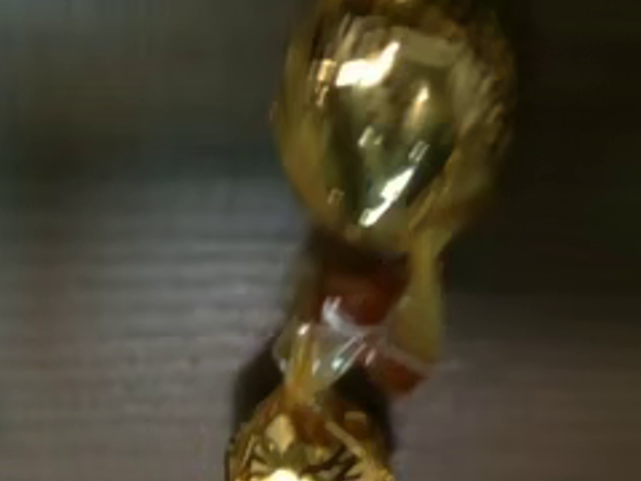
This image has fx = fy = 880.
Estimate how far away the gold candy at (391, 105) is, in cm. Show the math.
Real span ≈ 2.2 cm
Endpoints: (292, 49), (494, 165)
Apparent span = √((494 − 292)² + (165 − 49)²) = 233 px
Depth = focal length × real span / apparent span = 880 × 2.2 / 233 = 8.3 cm
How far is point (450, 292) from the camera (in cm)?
10.7
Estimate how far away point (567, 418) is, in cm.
12.0
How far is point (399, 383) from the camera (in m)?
0.097
